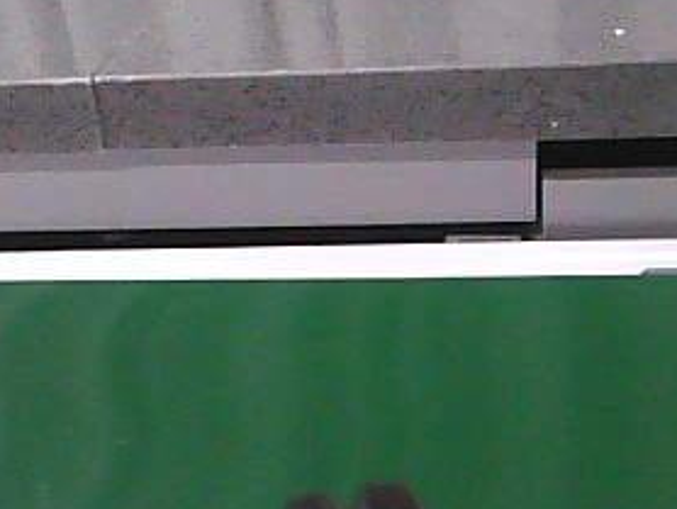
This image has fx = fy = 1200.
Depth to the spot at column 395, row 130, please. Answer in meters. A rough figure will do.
It's 0.59 m away.
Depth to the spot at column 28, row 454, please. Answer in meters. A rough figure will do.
It's 0.35 m away.
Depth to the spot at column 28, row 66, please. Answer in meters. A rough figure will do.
It's 0.63 m away.
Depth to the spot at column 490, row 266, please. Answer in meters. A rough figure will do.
It's 0.59 m away.
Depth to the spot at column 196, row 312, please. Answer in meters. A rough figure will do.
It's 0.42 m away.
